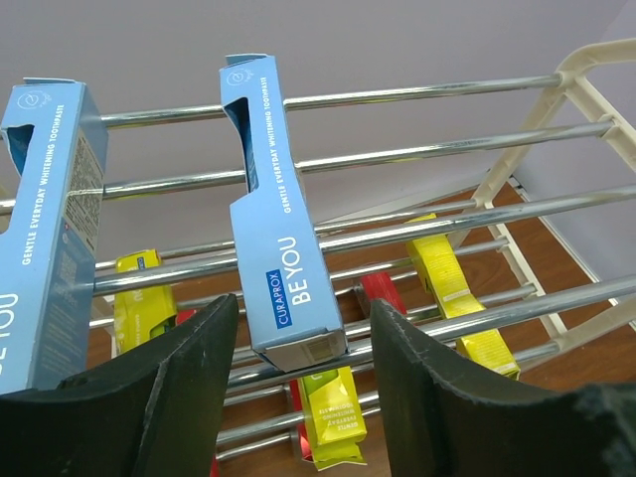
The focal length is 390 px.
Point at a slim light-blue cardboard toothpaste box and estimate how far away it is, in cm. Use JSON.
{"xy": [296, 330], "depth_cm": 13.2}
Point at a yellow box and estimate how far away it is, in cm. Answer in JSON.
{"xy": [440, 273], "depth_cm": 34.0}
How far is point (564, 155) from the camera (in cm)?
68.2
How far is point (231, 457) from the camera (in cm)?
43.5
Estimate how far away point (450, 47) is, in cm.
46.5
